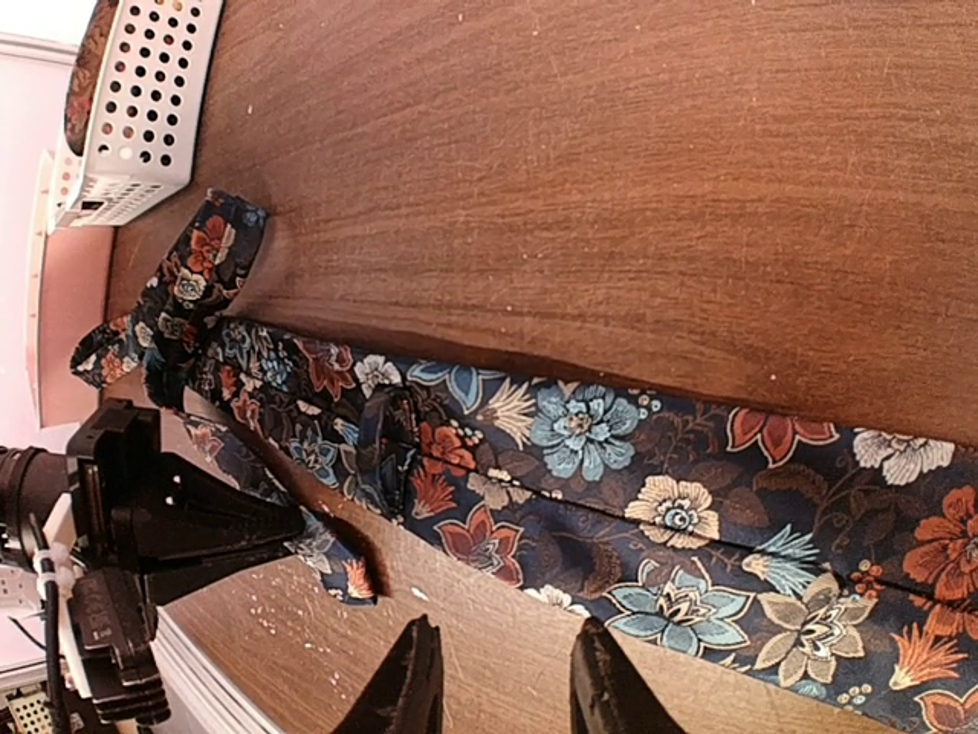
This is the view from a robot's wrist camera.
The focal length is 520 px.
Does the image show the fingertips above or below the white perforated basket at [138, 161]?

Below.

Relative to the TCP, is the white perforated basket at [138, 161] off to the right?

No.

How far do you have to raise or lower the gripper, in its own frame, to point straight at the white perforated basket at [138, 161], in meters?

0.102 meters up.

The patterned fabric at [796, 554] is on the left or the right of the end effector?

Right.

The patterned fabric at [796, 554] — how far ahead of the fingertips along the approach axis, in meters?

0.019 meters.

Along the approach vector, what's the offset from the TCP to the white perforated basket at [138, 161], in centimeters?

23.1 centimeters.

